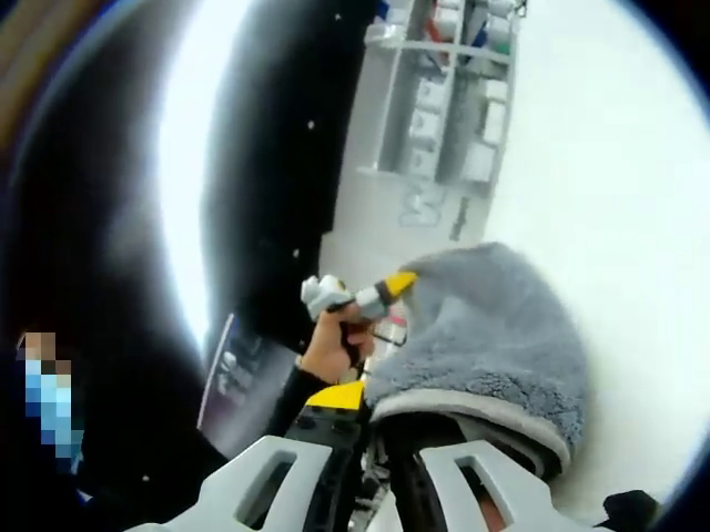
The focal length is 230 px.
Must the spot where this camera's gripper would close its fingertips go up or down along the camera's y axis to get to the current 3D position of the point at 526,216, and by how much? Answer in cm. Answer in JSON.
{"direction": "up", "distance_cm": 15.1}

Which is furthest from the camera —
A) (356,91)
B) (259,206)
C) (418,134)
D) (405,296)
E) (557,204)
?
(356,91)

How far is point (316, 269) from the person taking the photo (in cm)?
332.7

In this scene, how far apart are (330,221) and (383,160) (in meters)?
1.271

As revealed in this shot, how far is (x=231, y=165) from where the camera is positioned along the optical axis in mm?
1617

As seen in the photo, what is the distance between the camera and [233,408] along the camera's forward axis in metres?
0.677

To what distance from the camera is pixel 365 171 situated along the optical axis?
7.131 feet

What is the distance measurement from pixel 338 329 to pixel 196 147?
5.969 ft

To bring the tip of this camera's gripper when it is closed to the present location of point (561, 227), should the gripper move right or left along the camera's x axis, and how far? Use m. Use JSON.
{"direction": "right", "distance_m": 0.167}

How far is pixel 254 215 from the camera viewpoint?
2.074m

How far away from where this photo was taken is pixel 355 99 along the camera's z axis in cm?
246.1

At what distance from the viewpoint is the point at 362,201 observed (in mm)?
2953

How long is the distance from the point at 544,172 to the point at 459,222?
8.161 ft

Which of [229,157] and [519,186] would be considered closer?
[519,186]

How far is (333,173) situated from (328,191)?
0.244 m

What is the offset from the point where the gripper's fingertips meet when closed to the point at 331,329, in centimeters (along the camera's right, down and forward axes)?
(-7.4, 2.8, 23.4)

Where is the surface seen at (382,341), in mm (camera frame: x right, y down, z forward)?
(200, 1203, 4240)

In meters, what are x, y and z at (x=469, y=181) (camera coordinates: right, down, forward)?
(0.980, -0.954, 2.071)

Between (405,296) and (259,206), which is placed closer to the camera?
(405,296)

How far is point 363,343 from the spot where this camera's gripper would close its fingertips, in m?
0.260

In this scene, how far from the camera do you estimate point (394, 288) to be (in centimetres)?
35.4

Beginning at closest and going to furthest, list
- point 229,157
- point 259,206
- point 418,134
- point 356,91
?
point 229,157
point 418,134
point 259,206
point 356,91

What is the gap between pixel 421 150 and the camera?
2039 millimetres

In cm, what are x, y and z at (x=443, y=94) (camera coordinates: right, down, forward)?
(64.8, -164.7, 158.7)

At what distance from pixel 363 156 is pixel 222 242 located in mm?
1973

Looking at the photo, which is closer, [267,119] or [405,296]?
[405,296]

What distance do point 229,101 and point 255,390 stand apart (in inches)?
82.48
